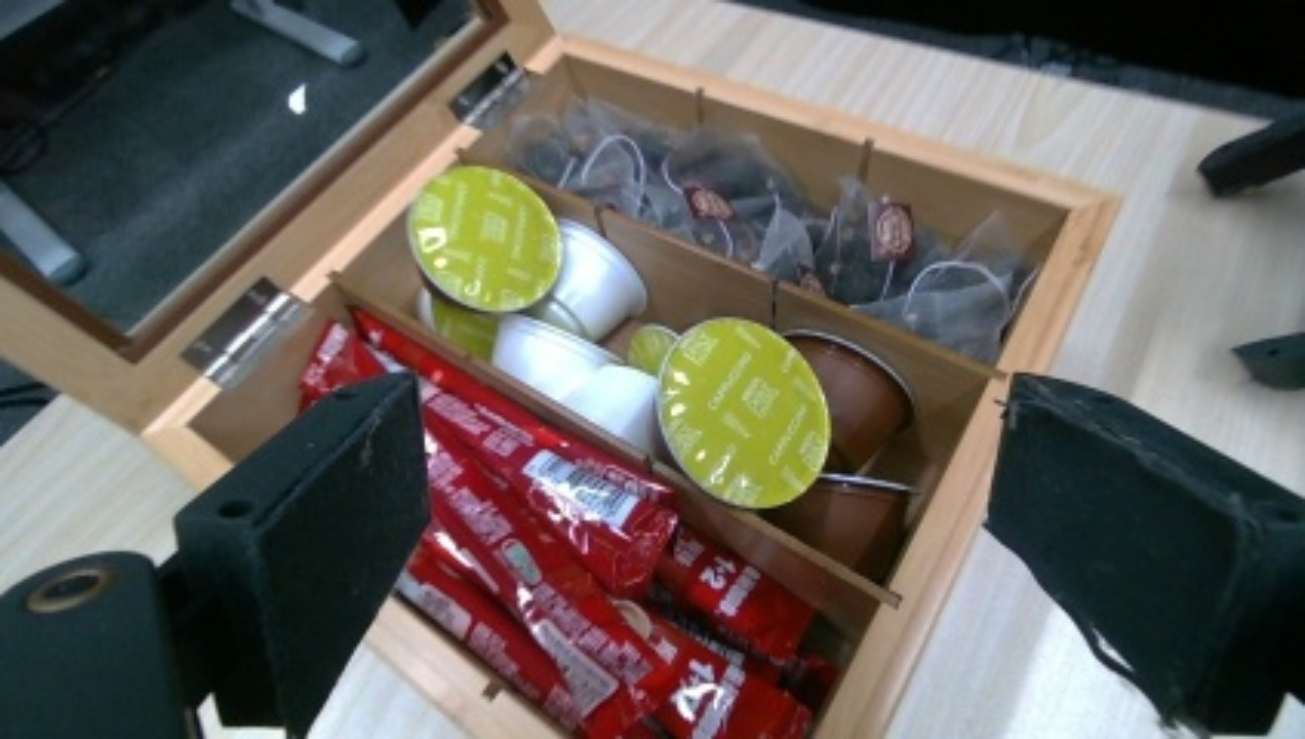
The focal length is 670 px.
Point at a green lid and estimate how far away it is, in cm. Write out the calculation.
Position in the image: (481, 223)
Edges: (429, 183), (540, 294)
Span in the image = √((540 - 429)² + (294 - 183)²) = 157 px
True span ≈ 5.2 cm
Depth = focal length · true span / span in the image = 670 · 5.2 / 157 = 22.2 cm
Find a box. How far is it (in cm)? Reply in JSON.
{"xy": [318, 257], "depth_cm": 24.4}
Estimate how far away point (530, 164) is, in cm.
26.7
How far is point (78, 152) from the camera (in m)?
1.544
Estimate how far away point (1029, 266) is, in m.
0.225
